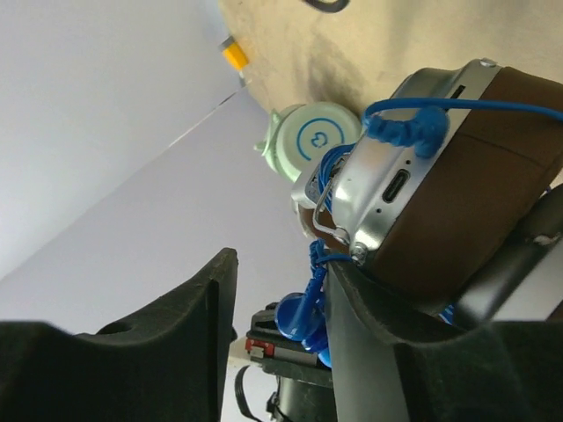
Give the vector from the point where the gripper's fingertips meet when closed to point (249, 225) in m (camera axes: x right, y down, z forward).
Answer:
(-0.065, 0.012, 0.636)

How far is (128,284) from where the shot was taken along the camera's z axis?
2.575ft

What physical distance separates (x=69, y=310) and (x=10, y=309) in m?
0.135

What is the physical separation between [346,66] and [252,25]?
197 mm

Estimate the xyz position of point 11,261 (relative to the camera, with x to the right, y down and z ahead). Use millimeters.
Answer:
(-564, 106, 793)

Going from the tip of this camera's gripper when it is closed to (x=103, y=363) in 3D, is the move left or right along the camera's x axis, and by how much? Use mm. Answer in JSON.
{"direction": "left", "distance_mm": 21}

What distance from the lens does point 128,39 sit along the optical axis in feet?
1.815

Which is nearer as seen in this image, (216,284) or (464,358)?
(464,358)

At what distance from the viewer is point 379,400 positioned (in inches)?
2.73

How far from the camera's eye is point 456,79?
11.6 centimetres

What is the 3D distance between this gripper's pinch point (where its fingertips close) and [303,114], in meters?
0.301

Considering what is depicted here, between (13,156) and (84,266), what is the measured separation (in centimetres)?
29.6

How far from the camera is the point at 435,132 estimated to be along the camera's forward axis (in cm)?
10.4

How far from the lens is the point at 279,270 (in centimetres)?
76.0

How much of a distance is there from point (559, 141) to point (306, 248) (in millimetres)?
670

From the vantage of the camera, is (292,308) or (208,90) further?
(208,90)

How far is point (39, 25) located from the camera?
0.455 meters

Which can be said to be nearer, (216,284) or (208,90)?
(216,284)

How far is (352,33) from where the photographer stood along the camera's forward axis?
328mm

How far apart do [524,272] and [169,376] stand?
8.6cm

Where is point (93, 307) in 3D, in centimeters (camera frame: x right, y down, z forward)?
(-38.7, 19.9, 78.3)

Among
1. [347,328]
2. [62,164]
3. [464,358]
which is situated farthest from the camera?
[62,164]

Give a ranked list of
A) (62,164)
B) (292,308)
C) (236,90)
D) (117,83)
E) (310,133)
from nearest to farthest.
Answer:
(292,308), (310,133), (117,83), (62,164), (236,90)

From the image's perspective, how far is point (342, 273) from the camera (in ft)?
0.369

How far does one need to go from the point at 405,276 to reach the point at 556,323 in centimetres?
7.8

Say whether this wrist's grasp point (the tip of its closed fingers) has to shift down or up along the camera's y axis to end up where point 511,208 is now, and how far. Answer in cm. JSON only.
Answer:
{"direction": "up", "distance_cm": 1.8}

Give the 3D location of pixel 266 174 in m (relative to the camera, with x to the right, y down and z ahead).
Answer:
(-0.030, -0.076, 0.805)
